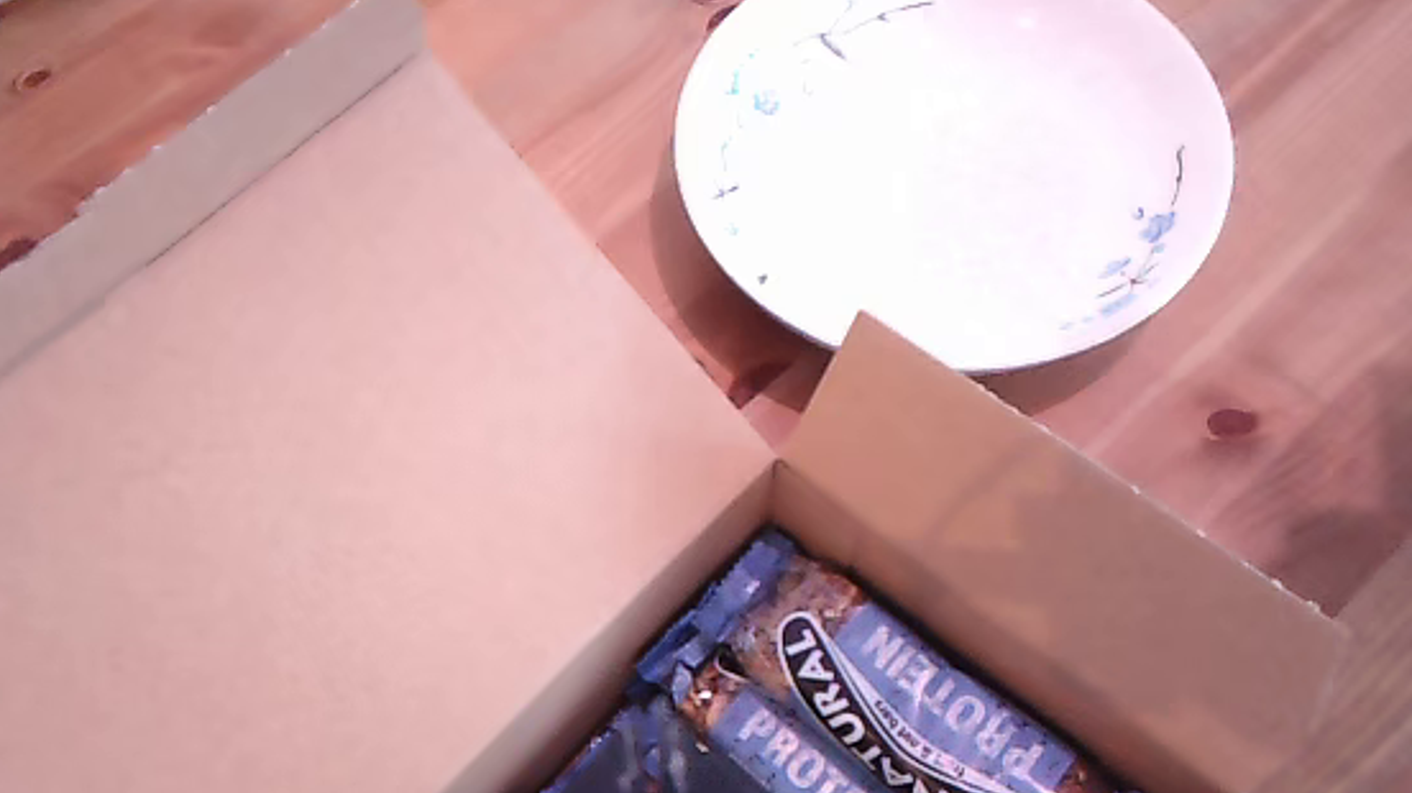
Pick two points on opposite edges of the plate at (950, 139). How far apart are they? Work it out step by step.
Real size ≈ 19.3 cm
Edge pixels: (682, 101), (1229, 199)
Size in pixels = √((1229 - 682)² + (199 - 101)²) = 556 px
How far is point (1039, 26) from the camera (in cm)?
44.7
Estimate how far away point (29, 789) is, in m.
0.254
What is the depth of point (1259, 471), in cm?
39.2
